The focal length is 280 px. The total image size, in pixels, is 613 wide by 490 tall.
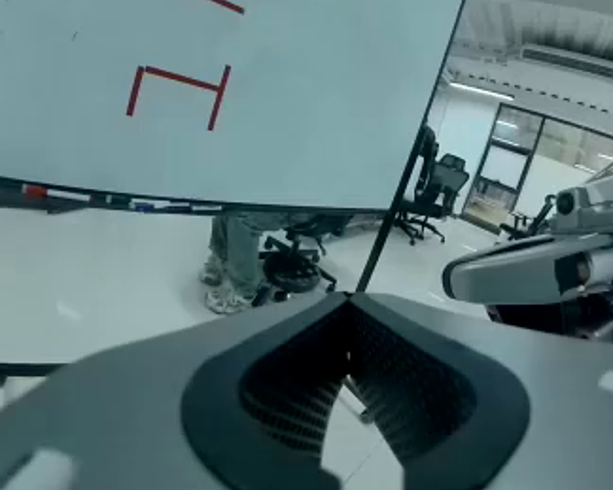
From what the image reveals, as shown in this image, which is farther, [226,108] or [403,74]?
[403,74]

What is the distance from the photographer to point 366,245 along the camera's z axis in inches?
115.79

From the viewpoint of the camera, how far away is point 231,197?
595 mm

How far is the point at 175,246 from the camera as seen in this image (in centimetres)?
192.3

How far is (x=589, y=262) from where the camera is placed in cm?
12.0

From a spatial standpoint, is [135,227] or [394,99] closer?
[394,99]

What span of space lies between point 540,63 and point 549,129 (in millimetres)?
2292

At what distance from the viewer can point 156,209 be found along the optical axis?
0.484 metres

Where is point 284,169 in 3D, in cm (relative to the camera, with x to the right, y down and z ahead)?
(-5.2, -16.8, 63.2)

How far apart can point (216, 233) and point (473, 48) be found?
4.215 metres

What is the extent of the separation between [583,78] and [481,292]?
4.799 metres

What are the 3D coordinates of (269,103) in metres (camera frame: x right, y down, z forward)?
(-0.080, -0.277, 0.520)

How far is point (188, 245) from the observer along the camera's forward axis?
78.29 inches

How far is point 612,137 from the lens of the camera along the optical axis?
323.9 cm

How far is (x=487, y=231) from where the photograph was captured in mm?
4618

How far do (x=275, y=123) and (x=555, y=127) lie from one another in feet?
19.797

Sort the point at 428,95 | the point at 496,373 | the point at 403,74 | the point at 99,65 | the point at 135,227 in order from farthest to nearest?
the point at 135,227
the point at 428,95
the point at 403,74
the point at 99,65
the point at 496,373

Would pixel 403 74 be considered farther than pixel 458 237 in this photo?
No

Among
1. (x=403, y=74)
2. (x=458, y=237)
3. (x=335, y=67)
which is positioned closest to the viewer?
(x=335, y=67)

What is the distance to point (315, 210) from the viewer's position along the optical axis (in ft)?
2.482

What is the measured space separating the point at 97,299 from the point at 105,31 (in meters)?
1.408

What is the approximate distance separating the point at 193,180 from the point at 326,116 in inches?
12.92

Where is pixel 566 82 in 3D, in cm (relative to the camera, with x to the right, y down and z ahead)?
(401.1, -224.4, 280.2)
